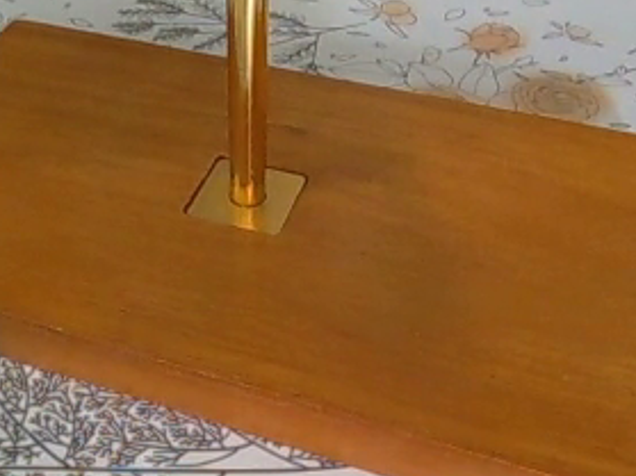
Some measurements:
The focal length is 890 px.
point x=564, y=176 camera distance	9.7 inches
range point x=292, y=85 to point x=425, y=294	3.6 inches
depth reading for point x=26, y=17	13.3 inches
